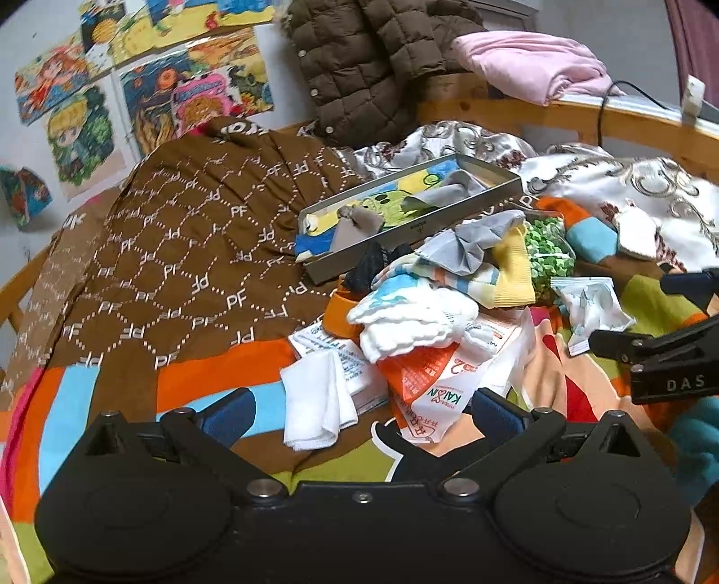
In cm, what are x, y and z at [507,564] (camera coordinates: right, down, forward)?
(2.3, 4.0, 3.8)

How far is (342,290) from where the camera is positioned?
0.354m

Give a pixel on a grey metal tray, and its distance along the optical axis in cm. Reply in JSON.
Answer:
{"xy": [404, 229], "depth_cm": 45.9}

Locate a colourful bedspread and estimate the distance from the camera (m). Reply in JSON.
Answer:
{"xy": [210, 386], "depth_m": 0.317}

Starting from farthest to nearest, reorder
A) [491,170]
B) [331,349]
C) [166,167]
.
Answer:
[166,167], [491,170], [331,349]

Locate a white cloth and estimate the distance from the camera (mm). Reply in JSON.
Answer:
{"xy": [317, 404], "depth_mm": 276}

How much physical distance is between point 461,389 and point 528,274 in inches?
5.07

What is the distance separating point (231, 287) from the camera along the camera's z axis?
1.572 feet

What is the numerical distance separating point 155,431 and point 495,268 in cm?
28.7

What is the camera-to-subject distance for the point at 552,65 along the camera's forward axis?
0.458 m

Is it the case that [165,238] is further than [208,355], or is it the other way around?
[165,238]

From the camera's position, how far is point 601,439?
0.230 feet

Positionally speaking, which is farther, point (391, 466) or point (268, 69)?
point (268, 69)

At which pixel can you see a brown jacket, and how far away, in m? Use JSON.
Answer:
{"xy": [369, 67], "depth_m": 0.767}

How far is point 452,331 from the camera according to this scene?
0.264 metres

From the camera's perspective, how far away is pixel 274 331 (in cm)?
40.1

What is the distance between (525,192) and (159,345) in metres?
0.576

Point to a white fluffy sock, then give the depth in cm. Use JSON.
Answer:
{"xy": [409, 324], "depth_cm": 26.7}

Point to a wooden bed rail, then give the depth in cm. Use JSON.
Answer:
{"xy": [516, 112], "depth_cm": 56.0}

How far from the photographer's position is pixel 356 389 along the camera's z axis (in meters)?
0.288

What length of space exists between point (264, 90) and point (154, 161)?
21.80 inches

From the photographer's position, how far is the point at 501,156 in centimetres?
57.7

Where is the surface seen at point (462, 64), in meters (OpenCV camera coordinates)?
(0.224, -0.557, 0.587)
